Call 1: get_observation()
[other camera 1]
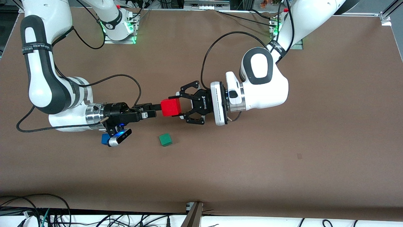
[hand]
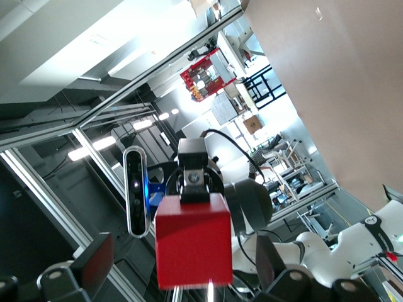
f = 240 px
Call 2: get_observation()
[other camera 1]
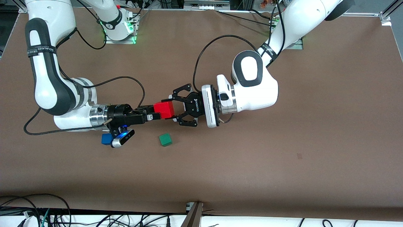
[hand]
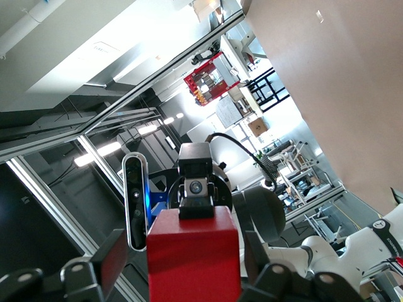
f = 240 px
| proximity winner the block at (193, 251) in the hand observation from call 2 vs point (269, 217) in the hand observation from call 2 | block at (193, 251) in the hand observation from call 2 |
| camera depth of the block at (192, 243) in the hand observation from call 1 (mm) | 140 |
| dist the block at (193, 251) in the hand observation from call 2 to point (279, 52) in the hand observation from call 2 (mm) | 1159 |
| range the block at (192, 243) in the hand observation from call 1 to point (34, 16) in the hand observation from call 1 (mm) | 3068 |
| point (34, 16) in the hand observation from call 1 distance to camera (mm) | 2347 |
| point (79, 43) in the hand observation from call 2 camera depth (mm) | 2495 |
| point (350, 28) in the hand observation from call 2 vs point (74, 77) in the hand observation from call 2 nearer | point (350, 28) in the hand observation from call 2 |
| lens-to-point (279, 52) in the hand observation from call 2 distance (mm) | 1112 |
